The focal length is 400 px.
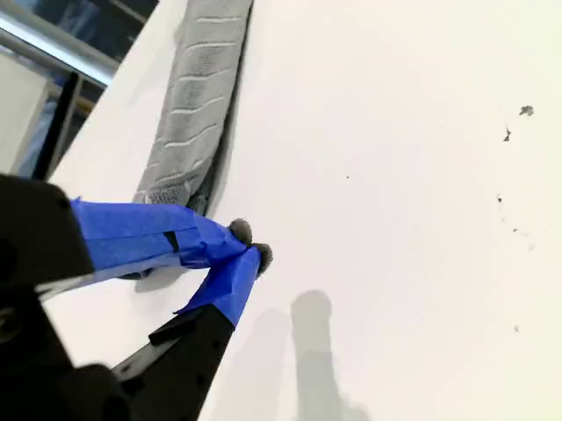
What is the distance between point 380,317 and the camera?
13.4cm

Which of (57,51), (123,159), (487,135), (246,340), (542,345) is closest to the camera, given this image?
(542,345)

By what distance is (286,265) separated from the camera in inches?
7.03

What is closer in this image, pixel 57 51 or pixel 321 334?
pixel 321 334

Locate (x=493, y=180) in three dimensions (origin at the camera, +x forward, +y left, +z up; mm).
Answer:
(123, -64, 9)

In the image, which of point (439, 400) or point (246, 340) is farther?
point (246, 340)

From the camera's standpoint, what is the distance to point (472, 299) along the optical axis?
115 mm

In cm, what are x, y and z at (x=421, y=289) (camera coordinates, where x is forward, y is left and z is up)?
(12.7, -4.4, -2.6)

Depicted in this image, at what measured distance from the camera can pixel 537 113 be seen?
0.119 m

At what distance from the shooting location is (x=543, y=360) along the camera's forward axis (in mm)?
97

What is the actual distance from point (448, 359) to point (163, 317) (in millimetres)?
173

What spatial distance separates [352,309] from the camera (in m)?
0.144

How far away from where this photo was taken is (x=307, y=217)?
18.0 centimetres

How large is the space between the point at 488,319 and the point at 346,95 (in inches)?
4.75

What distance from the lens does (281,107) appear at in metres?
0.231

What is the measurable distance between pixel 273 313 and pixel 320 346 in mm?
31

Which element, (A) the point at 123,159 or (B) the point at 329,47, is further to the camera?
(A) the point at 123,159

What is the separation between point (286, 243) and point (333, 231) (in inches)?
1.09

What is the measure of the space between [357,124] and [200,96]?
13.6cm

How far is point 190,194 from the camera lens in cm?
24.8

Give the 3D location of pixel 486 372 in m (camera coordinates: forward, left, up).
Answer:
(0.105, -0.054, -0.043)

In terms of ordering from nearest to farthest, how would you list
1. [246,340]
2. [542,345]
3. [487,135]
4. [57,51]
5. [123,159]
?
[542,345] → [487,135] → [246,340] → [123,159] → [57,51]

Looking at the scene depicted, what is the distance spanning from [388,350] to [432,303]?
0.069 ft
